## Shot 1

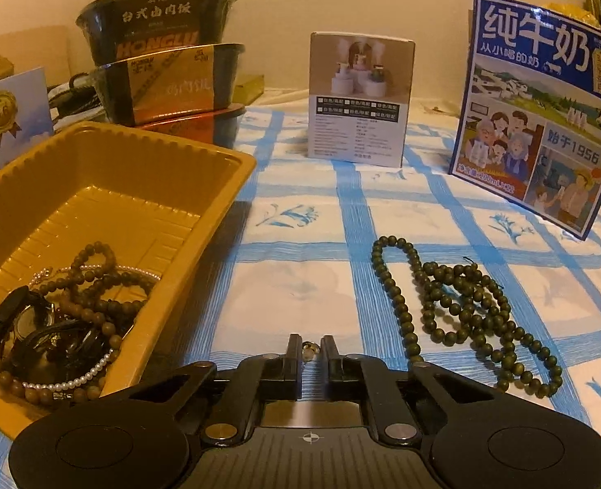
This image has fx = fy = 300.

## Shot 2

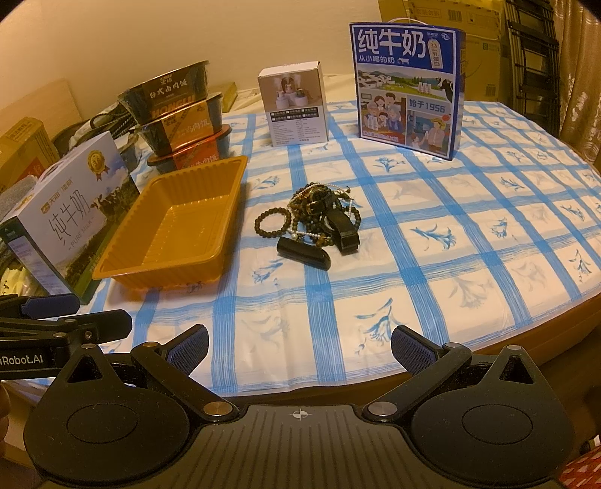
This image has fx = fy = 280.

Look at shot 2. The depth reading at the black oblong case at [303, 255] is 36 cm.
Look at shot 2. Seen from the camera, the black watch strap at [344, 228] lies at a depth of 36 cm.
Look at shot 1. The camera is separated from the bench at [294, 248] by 25 cm.
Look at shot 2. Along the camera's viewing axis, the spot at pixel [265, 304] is 33 cm out.
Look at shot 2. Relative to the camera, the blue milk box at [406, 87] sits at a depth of 46 cm.
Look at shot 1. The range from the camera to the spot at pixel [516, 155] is 32 cm.
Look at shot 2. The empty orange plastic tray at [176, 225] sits 48 cm from the camera.
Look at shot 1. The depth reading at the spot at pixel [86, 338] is 13 cm.
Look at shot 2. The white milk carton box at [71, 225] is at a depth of 35 cm.
